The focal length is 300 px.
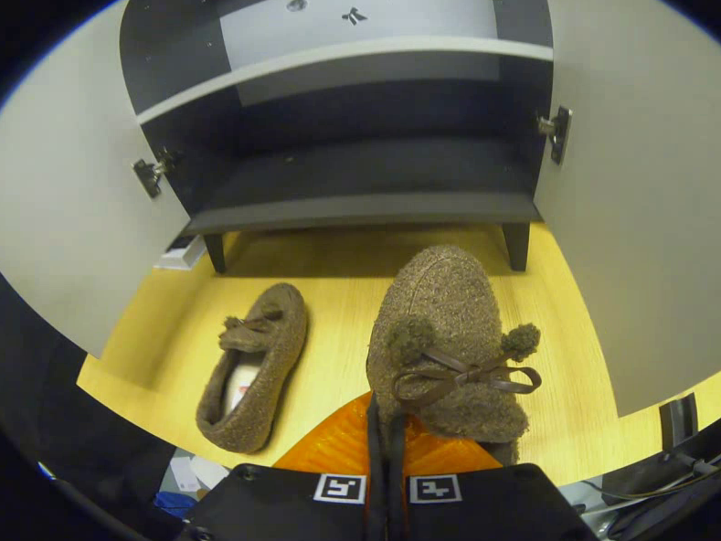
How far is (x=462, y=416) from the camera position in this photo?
0.315 feet

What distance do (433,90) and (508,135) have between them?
6.38 inches

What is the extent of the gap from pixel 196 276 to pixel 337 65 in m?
0.49

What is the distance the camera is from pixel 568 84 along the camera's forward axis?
0.459 feet

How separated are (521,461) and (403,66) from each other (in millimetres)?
644

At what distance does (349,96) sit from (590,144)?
429 mm

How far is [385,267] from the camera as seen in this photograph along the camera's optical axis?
0.40 m

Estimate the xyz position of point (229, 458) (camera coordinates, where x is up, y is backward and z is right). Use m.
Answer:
(-0.236, -0.237, -0.154)

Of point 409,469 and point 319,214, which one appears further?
point 319,214

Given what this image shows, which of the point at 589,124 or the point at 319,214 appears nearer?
the point at 589,124

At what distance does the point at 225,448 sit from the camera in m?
0.20

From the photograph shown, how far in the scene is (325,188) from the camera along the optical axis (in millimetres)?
353

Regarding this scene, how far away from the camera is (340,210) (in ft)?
1.03

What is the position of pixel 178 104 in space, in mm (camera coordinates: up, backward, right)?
(202, -218, -203)

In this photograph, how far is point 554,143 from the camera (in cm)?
18.9

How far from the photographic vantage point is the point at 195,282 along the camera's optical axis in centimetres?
45.5

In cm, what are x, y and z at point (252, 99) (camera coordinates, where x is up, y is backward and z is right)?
(38.3, -45.5, -22.3)

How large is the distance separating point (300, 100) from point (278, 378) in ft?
1.70

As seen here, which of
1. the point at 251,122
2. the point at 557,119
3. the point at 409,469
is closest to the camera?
the point at 409,469

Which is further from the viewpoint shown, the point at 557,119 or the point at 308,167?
the point at 308,167

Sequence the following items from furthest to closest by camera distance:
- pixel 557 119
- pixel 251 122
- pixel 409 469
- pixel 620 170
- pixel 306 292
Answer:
pixel 251 122
pixel 306 292
pixel 557 119
pixel 620 170
pixel 409 469

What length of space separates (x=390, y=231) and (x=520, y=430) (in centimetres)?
39.1

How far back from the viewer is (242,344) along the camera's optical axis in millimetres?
270
